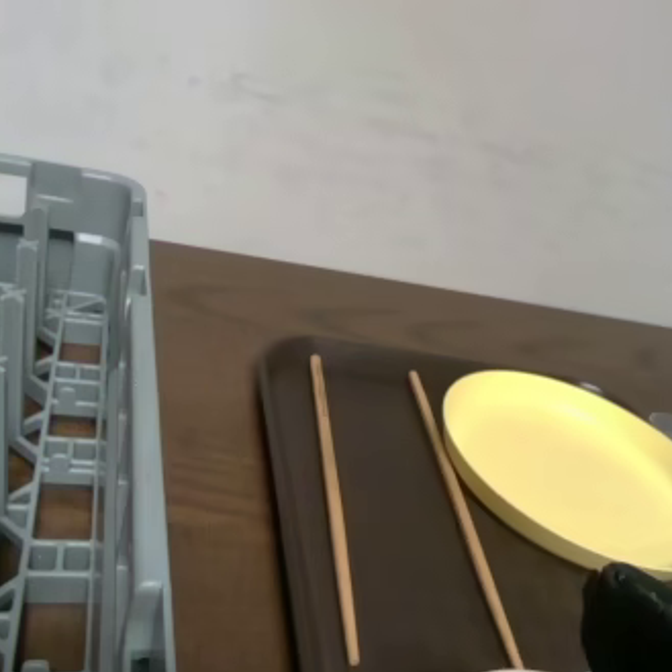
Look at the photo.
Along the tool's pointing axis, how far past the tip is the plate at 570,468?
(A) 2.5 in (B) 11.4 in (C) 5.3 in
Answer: (B) 11.4 in
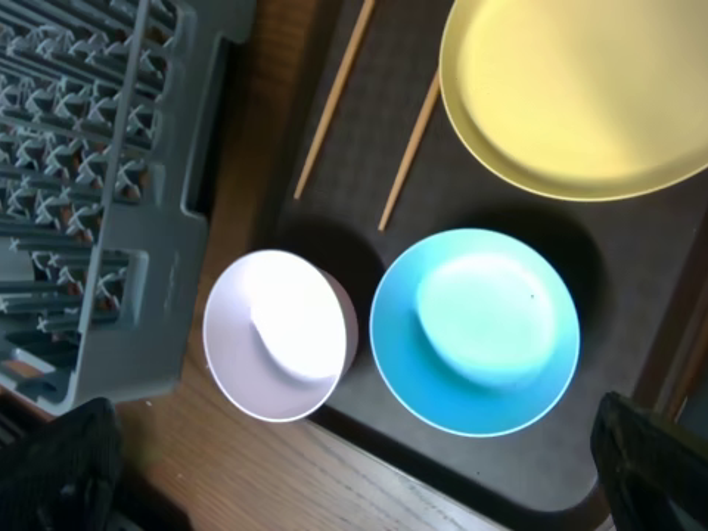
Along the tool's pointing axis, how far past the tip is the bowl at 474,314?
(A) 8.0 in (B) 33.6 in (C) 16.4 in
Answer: (A) 8.0 in
